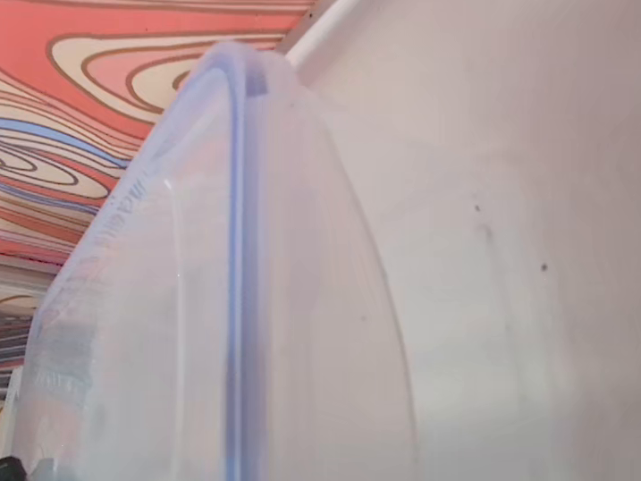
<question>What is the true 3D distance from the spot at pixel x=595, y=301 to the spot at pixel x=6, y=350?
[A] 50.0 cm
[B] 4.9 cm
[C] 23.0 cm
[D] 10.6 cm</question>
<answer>A</answer>
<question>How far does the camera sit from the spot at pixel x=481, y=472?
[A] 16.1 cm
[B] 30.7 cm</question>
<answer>A</answer>
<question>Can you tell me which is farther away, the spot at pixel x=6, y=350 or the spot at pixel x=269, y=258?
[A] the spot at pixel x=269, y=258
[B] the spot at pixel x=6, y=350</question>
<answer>B</answer>
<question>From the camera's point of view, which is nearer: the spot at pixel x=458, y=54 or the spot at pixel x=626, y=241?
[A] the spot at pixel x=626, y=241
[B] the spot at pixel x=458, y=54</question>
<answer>A</answer>
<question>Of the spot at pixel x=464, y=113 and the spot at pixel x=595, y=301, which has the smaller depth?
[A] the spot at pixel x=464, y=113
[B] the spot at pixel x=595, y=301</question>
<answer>B</answer>
